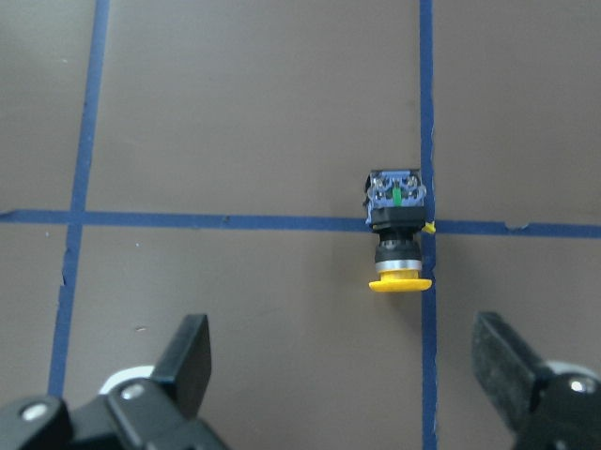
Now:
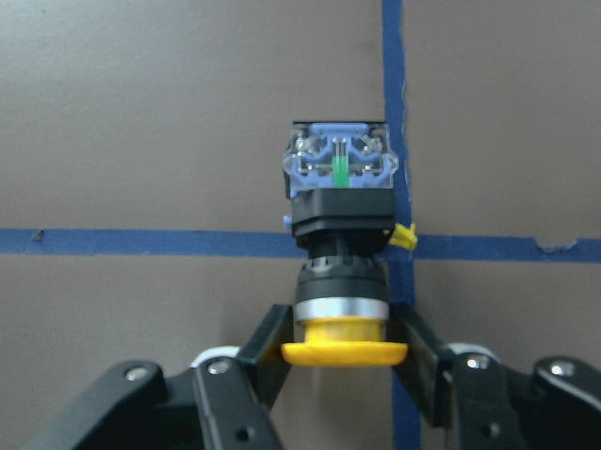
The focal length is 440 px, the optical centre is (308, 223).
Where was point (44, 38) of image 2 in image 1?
[214, 96]
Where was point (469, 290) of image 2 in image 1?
[465, 251]
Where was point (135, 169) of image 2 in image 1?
[276, 180]
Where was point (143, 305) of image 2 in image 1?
[287, 257]
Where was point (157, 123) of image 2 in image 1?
[287, 152]
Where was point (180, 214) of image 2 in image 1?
[304, 207]
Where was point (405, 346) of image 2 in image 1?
[430, 280]
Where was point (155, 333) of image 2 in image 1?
[295, 272]
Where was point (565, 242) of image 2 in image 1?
[522, 224]
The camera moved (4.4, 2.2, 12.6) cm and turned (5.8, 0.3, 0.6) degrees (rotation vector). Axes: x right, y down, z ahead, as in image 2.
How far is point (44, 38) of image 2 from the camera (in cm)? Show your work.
Same point in image 1: (214, 96)
Lens distortion: small
Corrected for the turn = (214, 96) rotated by (-5.8, -0.3, -0.6) degrees = (213, 144)
Disparity in x = 213 - 44 = 169 px
Pixels from centre = 213 - 308 = -95 px
Depth = (focal length * move right - pixels from centre * move ahead) / disparity = (440 * 4.4 - (-95) * 12.6) / 169 = (1936 - (-1197)) / 169 = 3133 / 169 = 18.5 cm
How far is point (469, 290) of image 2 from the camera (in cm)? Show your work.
Same point in image 1: (465, 251)
Lens distortion: small
Corrected for the turn = (465, 251) rotated by (-5.8, -0.3, -0.6) degrees = (465, 294)
Disparity in x = 465 - 469 = -4 px, too small to triangulate
Estimated depth ≈ 16.0 cm
